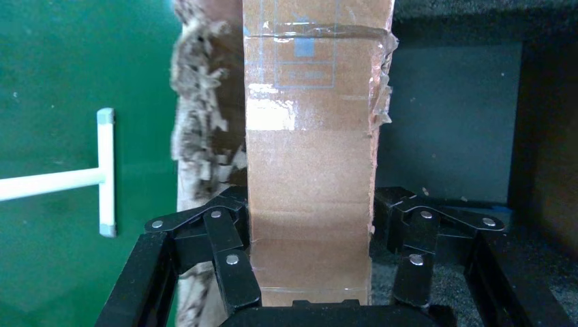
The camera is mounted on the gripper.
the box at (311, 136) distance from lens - 0.123 m
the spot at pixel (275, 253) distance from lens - 0.134 m
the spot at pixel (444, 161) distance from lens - 0.308 m
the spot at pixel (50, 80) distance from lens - 0.396 m
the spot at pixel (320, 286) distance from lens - 0.136 m
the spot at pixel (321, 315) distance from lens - 0.074 m
